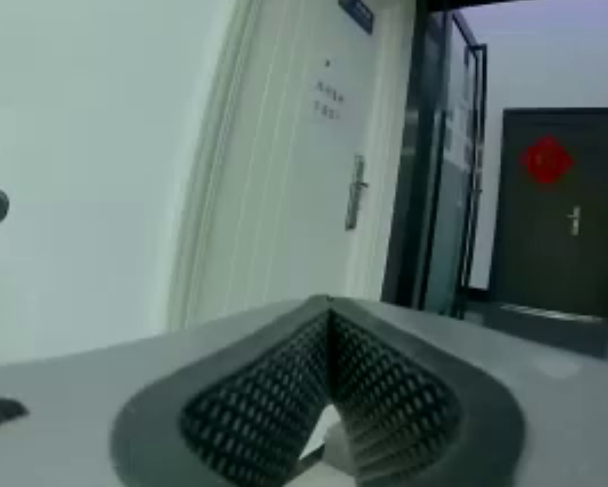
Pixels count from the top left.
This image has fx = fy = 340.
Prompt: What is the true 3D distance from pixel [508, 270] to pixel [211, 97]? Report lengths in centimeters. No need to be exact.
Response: approximately 333 centimeters

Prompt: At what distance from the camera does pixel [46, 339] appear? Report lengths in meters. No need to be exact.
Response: approximately 0.65 meters

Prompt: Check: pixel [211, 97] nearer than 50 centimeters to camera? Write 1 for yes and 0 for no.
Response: 0

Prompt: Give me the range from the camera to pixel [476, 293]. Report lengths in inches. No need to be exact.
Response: approximately 132 inches

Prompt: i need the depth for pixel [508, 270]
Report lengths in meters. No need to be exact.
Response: approximately 3.15 meters

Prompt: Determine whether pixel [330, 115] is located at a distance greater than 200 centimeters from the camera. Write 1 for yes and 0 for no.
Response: 0

